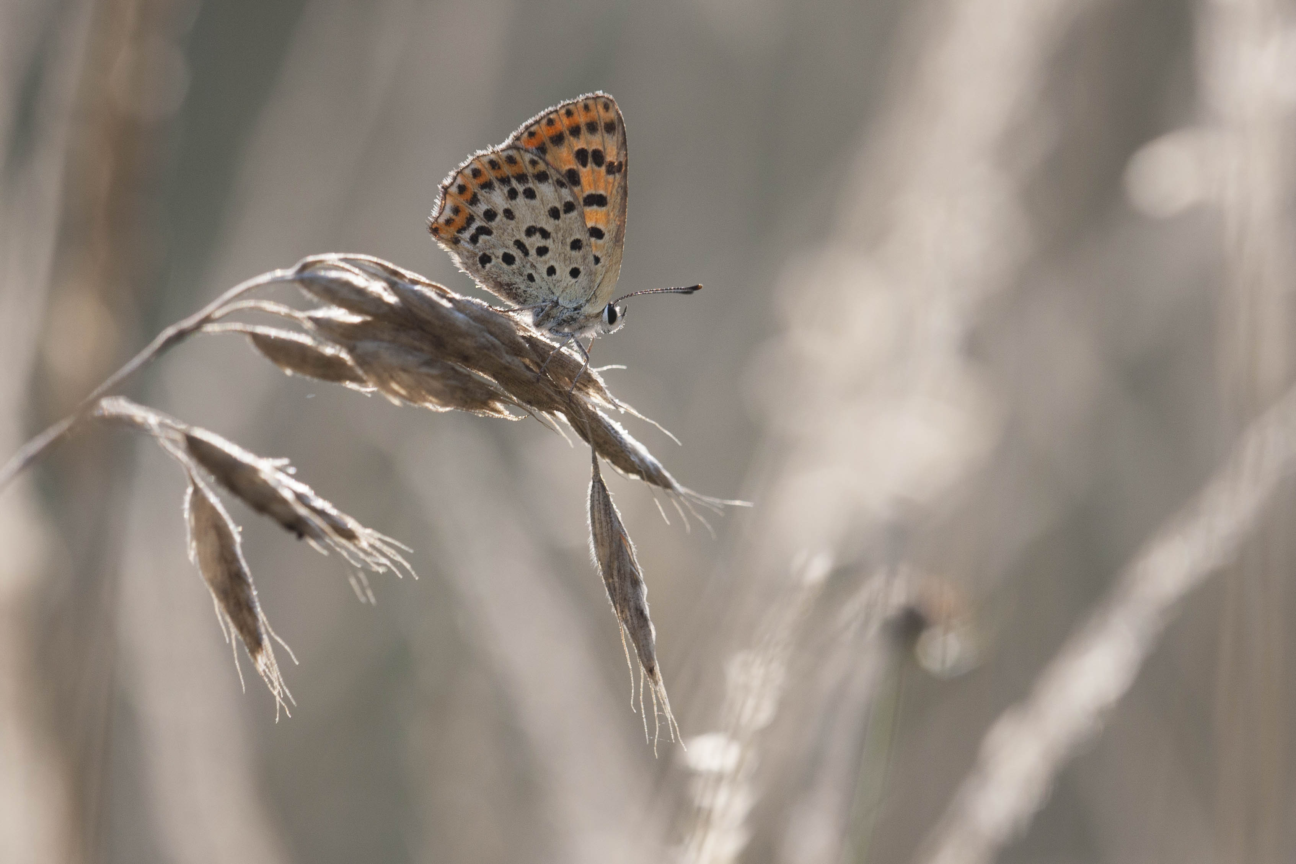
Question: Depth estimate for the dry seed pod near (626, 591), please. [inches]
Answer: About 2.7 inches from the camera.

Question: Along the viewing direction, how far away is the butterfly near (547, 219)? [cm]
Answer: Maybe 10.2 centimeters.

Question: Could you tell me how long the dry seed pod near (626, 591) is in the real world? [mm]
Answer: That's around 17 millimeters.

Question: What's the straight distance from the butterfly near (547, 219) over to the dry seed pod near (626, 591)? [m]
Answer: About 0.042 meters apart.

